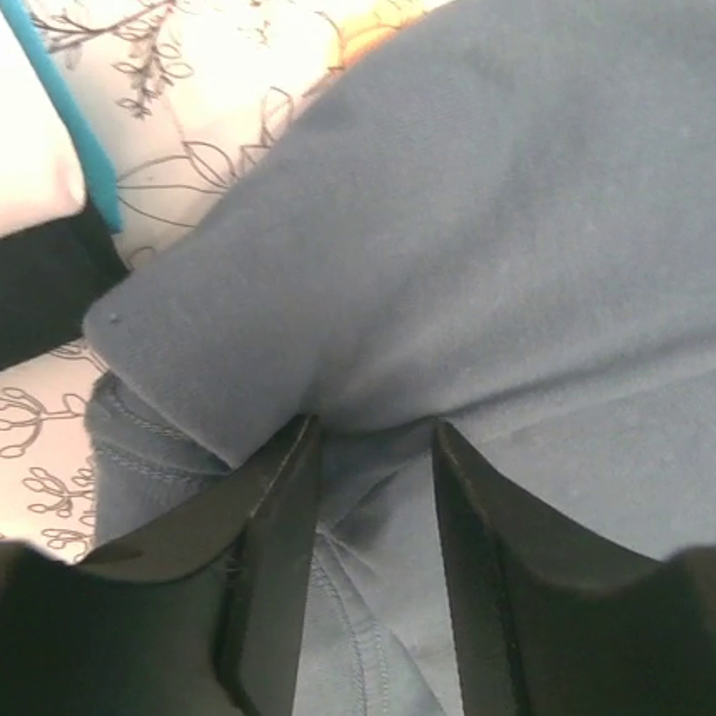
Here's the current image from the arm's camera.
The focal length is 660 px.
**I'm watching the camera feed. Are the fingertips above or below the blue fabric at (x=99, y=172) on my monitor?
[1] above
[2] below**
2

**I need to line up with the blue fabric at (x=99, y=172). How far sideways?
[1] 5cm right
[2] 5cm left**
2

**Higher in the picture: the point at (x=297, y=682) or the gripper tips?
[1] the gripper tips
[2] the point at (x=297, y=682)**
1

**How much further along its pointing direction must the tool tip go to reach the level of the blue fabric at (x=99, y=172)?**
2cm

